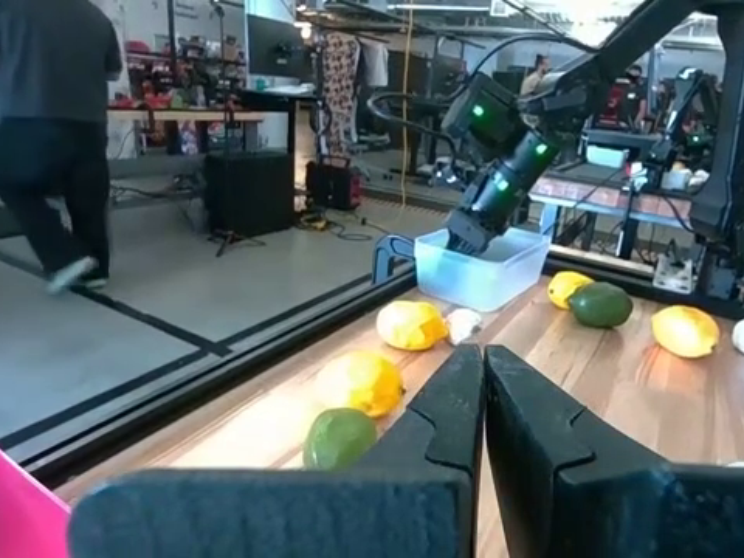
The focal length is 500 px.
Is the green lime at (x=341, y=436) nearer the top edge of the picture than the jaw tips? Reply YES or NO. NO
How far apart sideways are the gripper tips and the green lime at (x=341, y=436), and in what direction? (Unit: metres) 0.072 left
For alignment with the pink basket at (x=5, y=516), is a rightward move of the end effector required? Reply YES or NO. NO
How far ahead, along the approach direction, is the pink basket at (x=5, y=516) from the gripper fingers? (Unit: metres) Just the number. 0.091
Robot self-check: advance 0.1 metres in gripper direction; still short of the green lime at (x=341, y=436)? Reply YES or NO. YES
